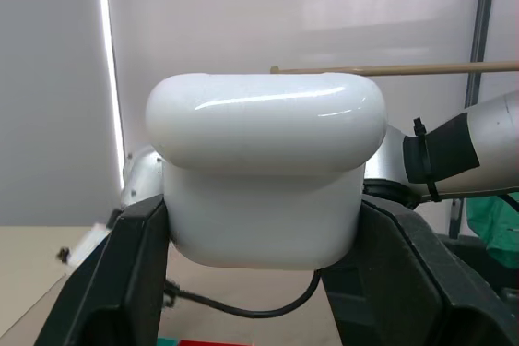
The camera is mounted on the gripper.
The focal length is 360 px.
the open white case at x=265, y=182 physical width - 4.8 cm.
